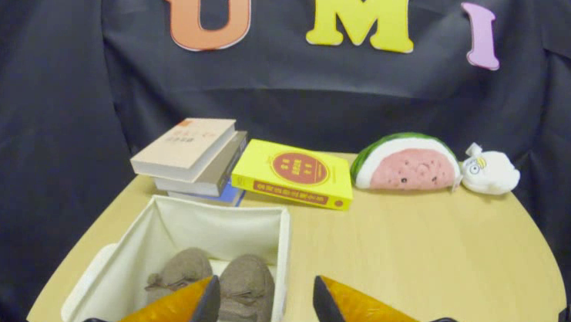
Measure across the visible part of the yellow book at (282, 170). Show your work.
Physical span ≈ 26.1 cm
Opposite edges: (237, 161), (352, 186)
Span in the image = sqrt((352 - 237)^2 + (186 - 161)^2) = 118 px
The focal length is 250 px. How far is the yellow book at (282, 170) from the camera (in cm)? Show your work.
Distance = focal length * physical span / span in the image = 250 * 26.1 / 118 = 55.3 cm
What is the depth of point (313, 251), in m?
0.413
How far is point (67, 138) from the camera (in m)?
0.633
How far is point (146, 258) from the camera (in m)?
0.281
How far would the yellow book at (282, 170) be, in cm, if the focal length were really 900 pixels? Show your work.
Distance = focal length * physical span / span in the image = 900 * 26.1 / 118 = 199.1 cm
